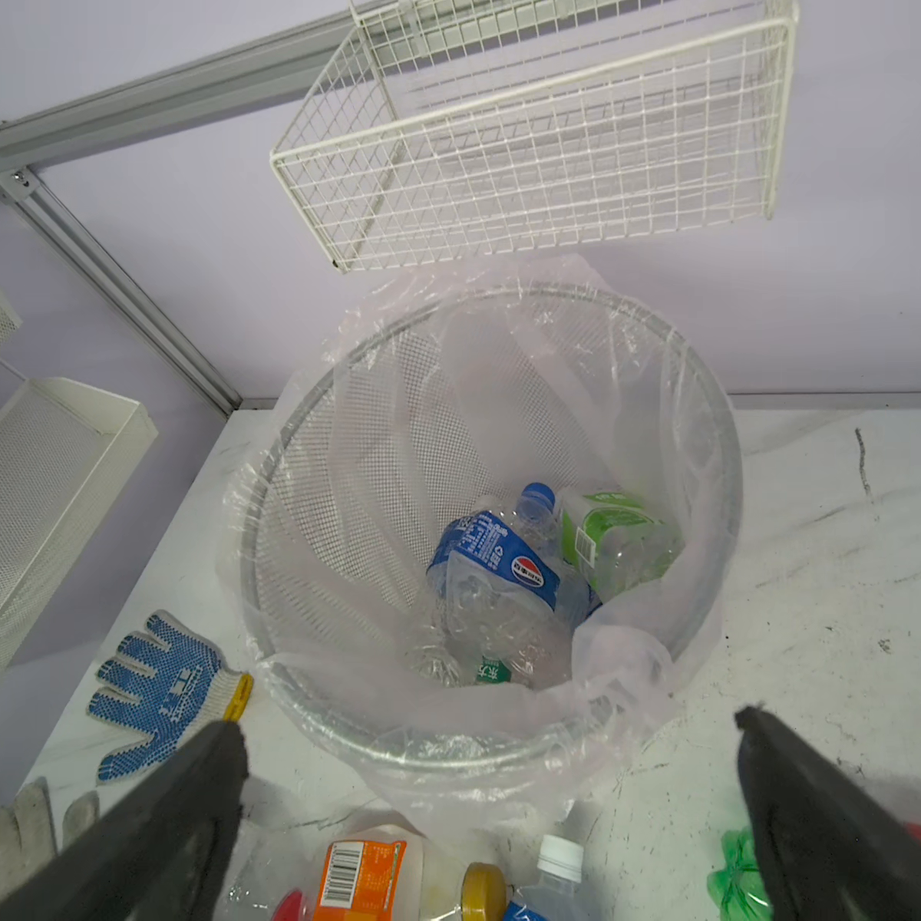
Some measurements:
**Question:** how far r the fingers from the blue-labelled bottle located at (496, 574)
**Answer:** 299 mm

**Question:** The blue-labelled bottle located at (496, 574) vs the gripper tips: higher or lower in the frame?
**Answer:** higher

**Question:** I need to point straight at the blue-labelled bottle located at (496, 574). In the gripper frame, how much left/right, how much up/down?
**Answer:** 14 mm to the right and 170 mm down

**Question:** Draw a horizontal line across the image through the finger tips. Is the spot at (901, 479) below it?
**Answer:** no

